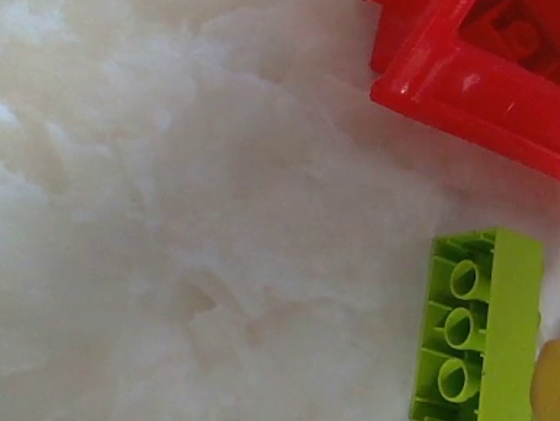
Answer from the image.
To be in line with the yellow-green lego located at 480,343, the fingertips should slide 0.072 meters right.
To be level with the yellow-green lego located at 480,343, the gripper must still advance 0.065 meters.
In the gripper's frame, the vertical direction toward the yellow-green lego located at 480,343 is down.
